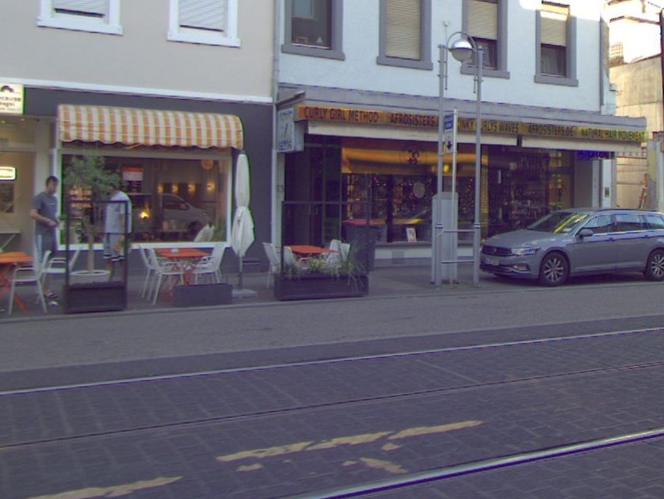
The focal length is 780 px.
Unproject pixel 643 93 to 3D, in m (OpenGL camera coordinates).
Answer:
(12.21, 5.82, -29.26)

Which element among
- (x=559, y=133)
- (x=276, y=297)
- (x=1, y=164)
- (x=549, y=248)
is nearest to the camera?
(x=276, y=297)

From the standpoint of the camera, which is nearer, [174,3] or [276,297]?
[276,297]

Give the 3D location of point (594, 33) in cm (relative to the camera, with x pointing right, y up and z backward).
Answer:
(709, 560, -2022)

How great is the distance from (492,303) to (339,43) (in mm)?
8150

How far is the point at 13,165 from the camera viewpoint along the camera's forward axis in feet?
55.3

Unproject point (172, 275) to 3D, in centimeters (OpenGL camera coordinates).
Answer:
(-245, -38, -1274)

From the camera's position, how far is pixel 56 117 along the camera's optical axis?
14662 millimetres

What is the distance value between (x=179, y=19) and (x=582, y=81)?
10.6 meters

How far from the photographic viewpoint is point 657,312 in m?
9.57

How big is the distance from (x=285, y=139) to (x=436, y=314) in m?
7.12

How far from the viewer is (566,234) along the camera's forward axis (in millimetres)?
14939

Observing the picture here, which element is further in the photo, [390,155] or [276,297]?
[390,155]

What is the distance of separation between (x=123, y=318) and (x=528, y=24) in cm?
1345

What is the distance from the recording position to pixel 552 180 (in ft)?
65.3

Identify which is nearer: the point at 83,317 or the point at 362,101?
the point at 83,317

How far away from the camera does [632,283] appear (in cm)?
1441

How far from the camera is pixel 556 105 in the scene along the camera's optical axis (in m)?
17.7

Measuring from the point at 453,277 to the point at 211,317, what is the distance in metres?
5.92

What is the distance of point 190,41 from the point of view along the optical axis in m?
16.0

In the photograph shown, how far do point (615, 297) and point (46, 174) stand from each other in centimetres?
921

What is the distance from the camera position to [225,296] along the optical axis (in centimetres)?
1218

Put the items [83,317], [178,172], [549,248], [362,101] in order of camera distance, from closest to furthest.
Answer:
[83,317], [549,248], [362,101], [178,172]
